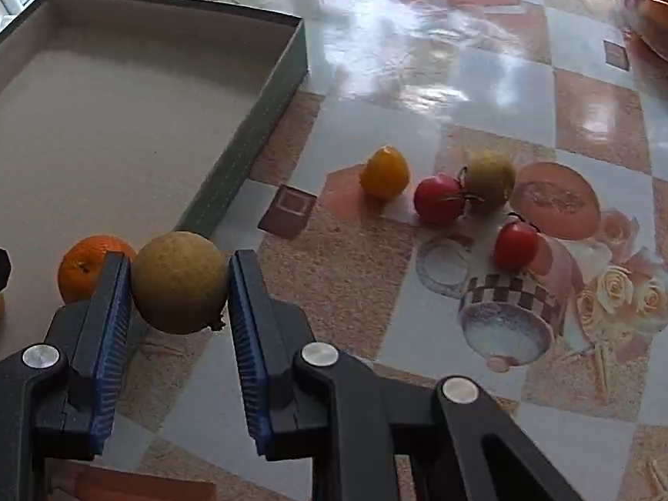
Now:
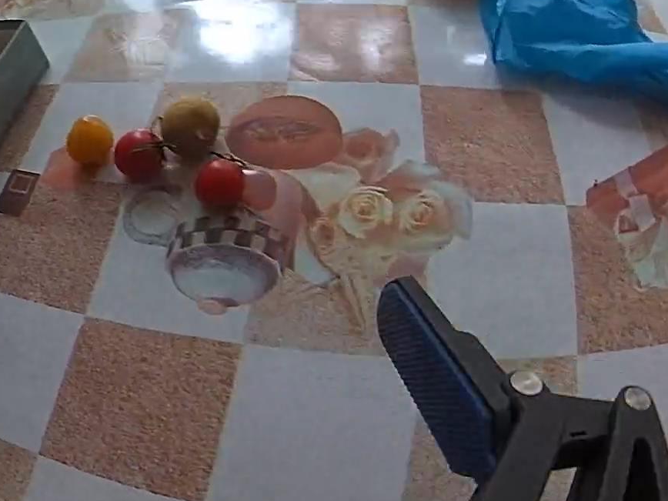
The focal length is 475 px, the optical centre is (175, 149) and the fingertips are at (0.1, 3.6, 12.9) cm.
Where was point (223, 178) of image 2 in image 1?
[523, 241]
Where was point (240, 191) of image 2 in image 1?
[533, 255]
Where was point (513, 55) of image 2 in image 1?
out of view
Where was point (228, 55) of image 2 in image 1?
[499, 106]
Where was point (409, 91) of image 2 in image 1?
[645, 181]
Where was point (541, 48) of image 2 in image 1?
out of view
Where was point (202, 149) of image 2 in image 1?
[495, 206]
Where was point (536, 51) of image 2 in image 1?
out of view
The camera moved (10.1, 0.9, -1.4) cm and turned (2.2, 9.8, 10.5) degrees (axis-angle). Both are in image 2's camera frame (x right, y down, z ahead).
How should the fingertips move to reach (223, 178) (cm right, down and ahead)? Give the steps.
In image 1: (523, 241)
Lens distortion: too large to triangulate
Depth by eye ≈ 18.6 cm
Right of the camera = (x − centre x) × depth ÷ focal length = (223 − 175) × 18.6 ÷ 475 = 1.9 cm
Down from the camera = (y − centre y) × depth ÷ focal length = (178 − 149) × 18.6 ÷ 475 = 1.1 cm
Offset = (right, down, depth) − fingertips = (1.9, 1.1, 18.6) − (0.1, 3.6, 12.9) = (1.8, -2.5, 5.7) cm
Would closing now pinch that exact spot? no
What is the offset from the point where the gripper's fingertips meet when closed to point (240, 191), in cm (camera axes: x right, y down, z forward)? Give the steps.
In image 1: (533, 255)
Lens distortion: too large to triangulate
Depth by eye ≈ 18.7 cm
Right of the camera = (x − centre x) × depth ÷ focal length = (240 − 175) × 18.7 ÷ 475 = 2.6 cm
Down from the camera = (y − centre y) × depth ÷ focal length = (191 − 149) × 18.7 ÷ 475 = 1.7 cm
Offset = (right, down, depth) − fingertips = (2.6, 1.7, 18.7) − (0.1, 3.6, 12.9) = (2.5, -1.9, 5.8) cm
Would closing now pinch that exact spot? no
